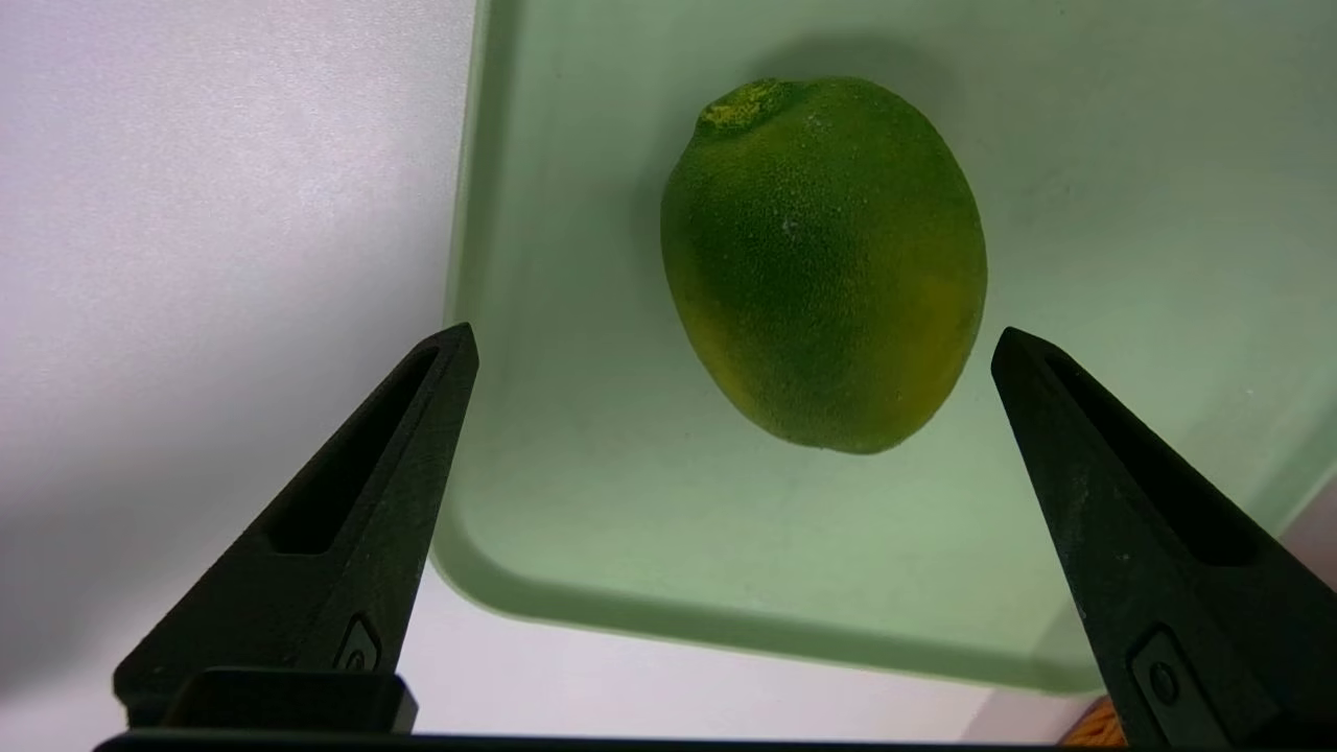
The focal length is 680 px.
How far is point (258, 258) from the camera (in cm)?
17.5
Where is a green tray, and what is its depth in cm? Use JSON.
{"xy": [1134, 116], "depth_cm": 16.7}
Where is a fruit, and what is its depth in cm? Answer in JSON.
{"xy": [823, 236], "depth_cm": 11.8}
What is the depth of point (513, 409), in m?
0.196
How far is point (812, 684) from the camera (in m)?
0.262
